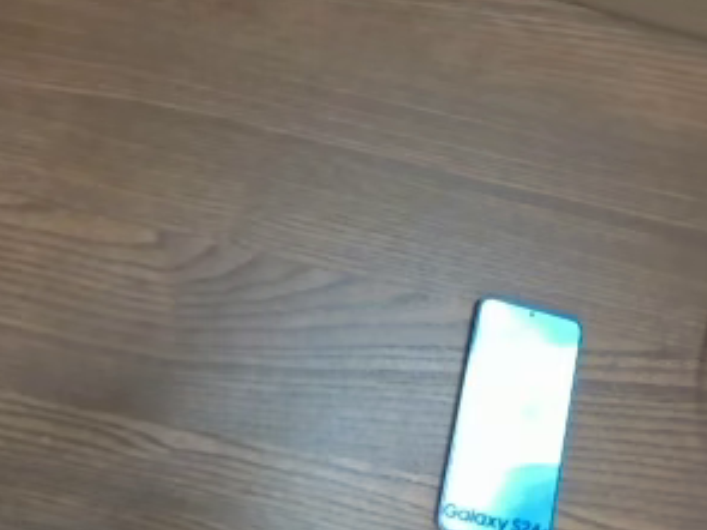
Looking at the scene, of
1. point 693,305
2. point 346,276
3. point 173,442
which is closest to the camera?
point 173,442

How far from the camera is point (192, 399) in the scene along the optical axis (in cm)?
49.1

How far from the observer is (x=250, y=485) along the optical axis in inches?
19.04

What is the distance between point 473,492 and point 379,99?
11.02 inches

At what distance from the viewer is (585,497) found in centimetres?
51.9

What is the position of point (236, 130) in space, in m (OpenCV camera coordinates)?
(-0.082, -0.093, 0.542)

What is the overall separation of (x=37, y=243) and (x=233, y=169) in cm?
13.8

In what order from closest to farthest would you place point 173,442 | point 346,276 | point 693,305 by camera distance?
point 173,442 < point 346,276 < point 693,305

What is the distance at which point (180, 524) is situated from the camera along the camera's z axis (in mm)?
471

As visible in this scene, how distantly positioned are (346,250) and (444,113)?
0.129 metres

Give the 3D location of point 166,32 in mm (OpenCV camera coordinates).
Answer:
(-133, -165, 551)

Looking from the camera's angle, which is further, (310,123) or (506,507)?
(310,123)

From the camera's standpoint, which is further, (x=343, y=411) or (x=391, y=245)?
(x=391, y=245)

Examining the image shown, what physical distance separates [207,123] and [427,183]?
0.160 metres

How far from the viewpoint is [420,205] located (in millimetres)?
552

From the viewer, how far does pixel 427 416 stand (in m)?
0.514

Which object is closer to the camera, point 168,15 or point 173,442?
point 173,442

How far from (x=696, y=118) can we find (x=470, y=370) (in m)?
0.276

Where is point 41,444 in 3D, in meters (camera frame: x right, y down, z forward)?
(-0.191, 0.110, 0.468)

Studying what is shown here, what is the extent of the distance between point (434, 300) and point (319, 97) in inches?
6.56

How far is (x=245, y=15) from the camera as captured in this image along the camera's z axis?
565mm

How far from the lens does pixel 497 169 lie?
569 mm

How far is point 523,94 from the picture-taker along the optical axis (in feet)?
1.931
